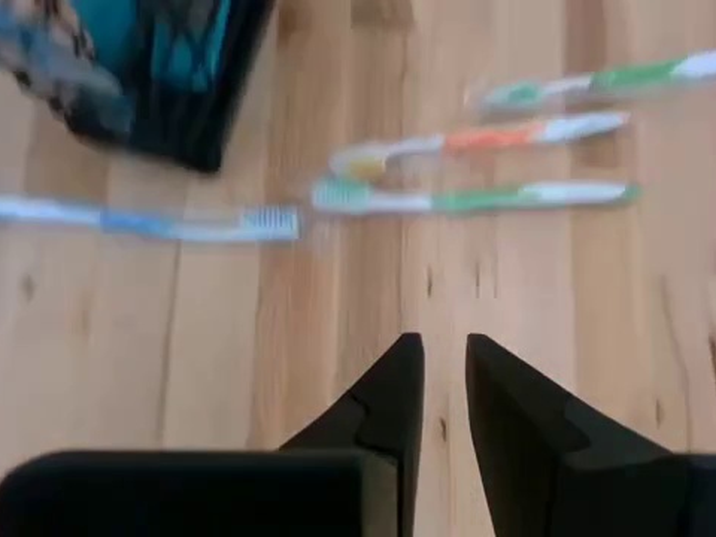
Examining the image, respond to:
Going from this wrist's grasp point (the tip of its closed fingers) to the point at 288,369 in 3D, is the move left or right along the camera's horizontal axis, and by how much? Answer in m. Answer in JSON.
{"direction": "left", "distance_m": 0.056}

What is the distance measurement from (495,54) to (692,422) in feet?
0.785

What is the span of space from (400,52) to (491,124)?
0.070 meters

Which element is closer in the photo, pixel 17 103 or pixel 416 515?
pixel 416 515

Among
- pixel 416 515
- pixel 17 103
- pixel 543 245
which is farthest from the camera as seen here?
pixel 17 103

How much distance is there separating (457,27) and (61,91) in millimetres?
217

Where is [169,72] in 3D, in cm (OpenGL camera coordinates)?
(-9.9, 10.3, -26.4)

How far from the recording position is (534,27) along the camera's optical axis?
11.47 inches

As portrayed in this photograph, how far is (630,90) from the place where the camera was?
0.282m

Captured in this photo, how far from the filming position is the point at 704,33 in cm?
28.7

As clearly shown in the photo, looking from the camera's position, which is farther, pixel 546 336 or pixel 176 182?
pixel 176 182

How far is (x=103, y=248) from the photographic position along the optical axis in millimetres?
275

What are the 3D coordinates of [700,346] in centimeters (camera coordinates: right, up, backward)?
(19.1, -4.4, -25.4)

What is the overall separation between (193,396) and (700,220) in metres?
0.301

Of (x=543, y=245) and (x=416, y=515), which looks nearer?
(x=416, y=515)

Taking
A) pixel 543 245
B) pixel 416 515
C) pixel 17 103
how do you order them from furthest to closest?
pixel 17 103 > pixel 543 245 > pixel 416 515

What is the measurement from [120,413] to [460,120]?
245 mm

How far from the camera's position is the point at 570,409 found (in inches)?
2.66

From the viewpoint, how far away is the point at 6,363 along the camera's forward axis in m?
0.266

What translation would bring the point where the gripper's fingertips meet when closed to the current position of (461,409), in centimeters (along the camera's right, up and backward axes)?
(3.6, -5.6, -14.5)

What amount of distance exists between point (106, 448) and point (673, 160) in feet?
1.157

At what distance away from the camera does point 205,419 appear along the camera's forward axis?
0.257 metres

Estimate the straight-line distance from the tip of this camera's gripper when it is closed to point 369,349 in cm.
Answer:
15.5

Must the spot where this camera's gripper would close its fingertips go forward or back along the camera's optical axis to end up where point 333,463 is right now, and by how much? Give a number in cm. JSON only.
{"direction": "back", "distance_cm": 7.2}

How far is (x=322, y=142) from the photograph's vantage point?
0.282 m

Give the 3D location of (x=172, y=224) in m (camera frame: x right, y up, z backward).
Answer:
(-0.101, 0.024, -0.276)

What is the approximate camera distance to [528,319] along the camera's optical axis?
0.260m
